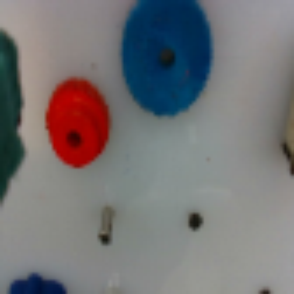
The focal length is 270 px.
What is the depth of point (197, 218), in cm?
34.7
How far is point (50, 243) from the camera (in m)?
0.378
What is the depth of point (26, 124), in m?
0.318
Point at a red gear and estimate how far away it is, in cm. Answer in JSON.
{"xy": [78, 120], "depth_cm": 27.2}
